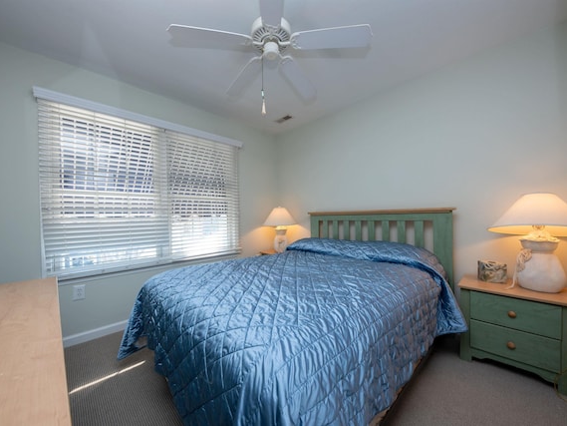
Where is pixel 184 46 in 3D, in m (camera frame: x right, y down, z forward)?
(-0.76, -1.28, 1.78)

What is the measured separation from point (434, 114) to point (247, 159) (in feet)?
7.19

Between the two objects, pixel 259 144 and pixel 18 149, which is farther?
pixel 259 144

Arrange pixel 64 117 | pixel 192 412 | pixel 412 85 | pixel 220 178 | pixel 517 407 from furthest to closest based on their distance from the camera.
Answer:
1. pixel 220 178
2. pixel 412 85
3. pixel 64 117
4. pixel 517 407
5. pixel 192 412

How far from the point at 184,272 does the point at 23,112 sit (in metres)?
1.80

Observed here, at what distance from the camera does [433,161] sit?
2219 millimetres

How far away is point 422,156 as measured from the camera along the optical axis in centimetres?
229

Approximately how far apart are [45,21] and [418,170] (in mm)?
3128

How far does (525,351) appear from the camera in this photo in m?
1.52

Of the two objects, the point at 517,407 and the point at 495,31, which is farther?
the point at 495,31

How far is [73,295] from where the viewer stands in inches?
77.4

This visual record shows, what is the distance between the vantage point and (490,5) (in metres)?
1.55

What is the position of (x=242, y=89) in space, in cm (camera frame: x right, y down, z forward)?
(-41, -121, 228)

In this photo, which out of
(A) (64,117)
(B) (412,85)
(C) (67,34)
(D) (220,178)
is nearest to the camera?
(C) (67,34)

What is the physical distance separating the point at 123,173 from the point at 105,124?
456mm

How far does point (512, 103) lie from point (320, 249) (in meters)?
1.92

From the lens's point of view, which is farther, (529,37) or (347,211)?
(347,211)

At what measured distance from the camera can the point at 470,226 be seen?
80.1 inches

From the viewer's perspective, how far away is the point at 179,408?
99cm

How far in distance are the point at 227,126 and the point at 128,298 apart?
2.28 meters

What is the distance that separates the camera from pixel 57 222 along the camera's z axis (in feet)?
6.23

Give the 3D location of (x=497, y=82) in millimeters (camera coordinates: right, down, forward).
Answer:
(1704, -1044, 1916)

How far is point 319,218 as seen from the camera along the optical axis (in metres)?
3.01
